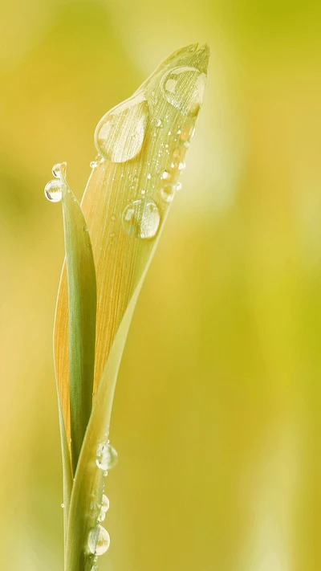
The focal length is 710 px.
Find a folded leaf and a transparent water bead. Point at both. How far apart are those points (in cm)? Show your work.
Folded leaf: at (132, 196), depth ≈ 4.6 cm
Transparent water bead: at (123, 129), depth ≈ 4.8 cm
Difference across the image ≈ 0.5 cm
Depth difference = 4.8 - 4.6 = 0.2 cm
Distance = sqrt(difference across the image^2 + depth difference^2) = sqrt(0.5^2 + 0.2^2) = 0.5 cm
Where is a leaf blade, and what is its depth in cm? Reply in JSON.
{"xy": [78, 316], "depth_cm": 4.5}
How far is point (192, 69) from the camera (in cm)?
4.8
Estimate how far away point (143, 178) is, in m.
0.05
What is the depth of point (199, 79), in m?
0.05
